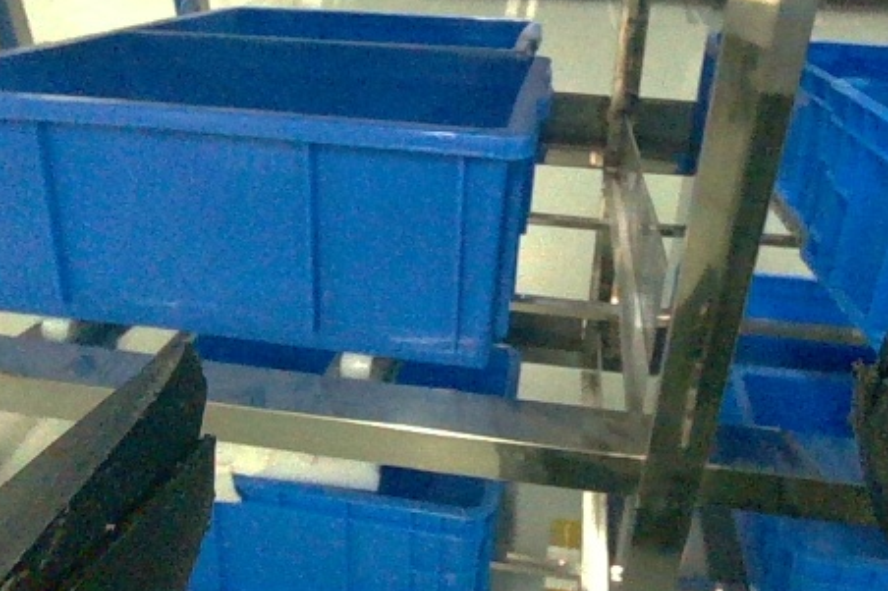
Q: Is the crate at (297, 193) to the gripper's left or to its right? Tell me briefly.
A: The crate at (297, 193)? left.
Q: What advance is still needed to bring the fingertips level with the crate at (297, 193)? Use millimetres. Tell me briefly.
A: 366 mm forward.
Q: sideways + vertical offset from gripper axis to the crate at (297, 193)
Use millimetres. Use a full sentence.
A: It's 118 mm left and 190 mm down in the gripper's frame.
